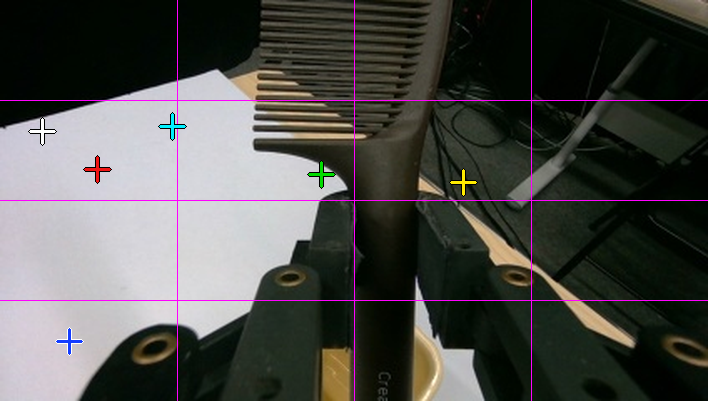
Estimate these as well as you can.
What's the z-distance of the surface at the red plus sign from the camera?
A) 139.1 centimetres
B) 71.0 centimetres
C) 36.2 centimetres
C)

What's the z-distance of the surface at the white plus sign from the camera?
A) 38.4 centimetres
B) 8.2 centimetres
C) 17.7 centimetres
A)

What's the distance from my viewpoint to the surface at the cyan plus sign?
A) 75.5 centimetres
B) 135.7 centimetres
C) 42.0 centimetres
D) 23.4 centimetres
C)

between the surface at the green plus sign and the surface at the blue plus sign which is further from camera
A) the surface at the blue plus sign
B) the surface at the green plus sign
B)

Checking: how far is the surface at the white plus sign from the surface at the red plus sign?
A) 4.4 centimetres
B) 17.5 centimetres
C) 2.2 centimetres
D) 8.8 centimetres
D)

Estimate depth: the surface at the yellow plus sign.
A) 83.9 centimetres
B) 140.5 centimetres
B)

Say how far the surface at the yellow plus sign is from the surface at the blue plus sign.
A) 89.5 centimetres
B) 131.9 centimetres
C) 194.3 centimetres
B)

